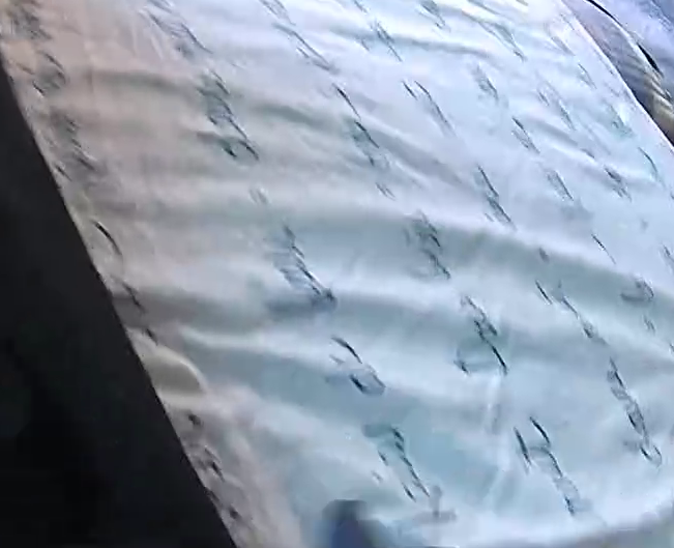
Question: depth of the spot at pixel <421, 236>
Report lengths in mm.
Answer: 300

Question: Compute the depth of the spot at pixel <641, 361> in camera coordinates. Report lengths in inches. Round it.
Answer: 13

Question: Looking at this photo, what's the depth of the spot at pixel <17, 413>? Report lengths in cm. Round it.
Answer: 15

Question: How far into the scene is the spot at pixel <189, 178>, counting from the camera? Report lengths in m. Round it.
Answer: 0.26

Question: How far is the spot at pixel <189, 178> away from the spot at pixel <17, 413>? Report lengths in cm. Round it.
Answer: 12

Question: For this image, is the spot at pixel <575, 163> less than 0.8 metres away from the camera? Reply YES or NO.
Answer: YES

